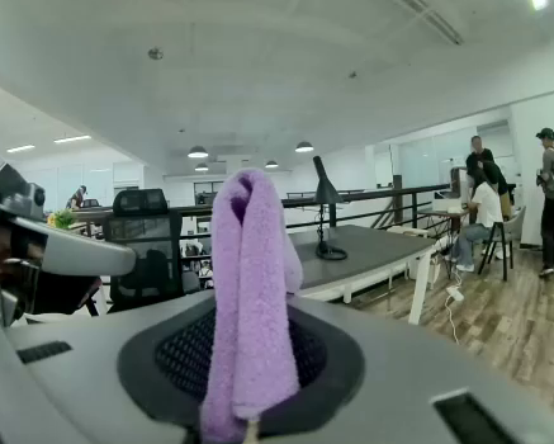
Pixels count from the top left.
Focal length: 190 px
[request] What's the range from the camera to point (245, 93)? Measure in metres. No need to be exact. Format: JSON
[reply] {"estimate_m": 3.47}
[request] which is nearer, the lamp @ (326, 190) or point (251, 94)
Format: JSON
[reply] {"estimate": "lamp @ (326, 190)"}
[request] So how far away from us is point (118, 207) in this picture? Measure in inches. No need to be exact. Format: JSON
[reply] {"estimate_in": 36}
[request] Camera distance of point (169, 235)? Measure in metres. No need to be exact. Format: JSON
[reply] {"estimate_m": 1.07}
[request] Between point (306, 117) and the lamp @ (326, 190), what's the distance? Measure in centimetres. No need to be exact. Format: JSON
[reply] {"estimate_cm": 492}
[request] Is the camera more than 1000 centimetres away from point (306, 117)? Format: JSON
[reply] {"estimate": false}
